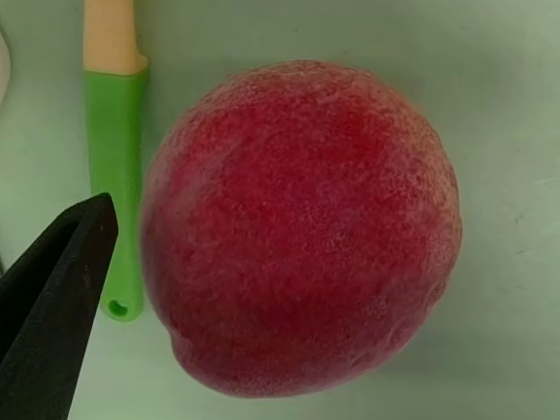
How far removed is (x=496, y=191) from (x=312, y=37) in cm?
6.3

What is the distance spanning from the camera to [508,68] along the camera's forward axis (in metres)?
0.157

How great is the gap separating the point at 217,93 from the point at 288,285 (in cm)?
4.3

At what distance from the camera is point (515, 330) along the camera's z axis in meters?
0.180

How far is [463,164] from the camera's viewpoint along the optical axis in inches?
6.55

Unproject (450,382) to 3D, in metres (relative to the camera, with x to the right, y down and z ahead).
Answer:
(0.053, 0.053, 0.189)

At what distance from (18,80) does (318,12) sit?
86mm

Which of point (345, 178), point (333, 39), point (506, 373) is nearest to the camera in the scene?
point (345, 178)

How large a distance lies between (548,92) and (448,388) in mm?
92

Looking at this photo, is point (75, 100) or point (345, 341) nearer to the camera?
point (345, 341)

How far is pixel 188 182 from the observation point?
0.117m

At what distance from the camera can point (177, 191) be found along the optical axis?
0.118m

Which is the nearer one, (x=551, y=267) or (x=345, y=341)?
(x=345, y=341)

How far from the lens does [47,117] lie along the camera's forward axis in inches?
7.17

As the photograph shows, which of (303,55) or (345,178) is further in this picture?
(303,55)

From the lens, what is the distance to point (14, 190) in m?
0.192

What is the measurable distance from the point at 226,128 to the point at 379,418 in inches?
4.83

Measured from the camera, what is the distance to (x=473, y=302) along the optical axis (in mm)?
179

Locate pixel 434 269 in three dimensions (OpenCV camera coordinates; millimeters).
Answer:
(30, 12, 122)

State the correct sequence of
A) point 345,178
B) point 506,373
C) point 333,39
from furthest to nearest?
point 506,373, point 333,39, point 345,178

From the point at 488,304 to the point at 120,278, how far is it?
0.351 feet

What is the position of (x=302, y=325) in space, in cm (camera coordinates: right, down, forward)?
(0.4, 2.0, 11.0)

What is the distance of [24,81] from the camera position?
7.06 inches
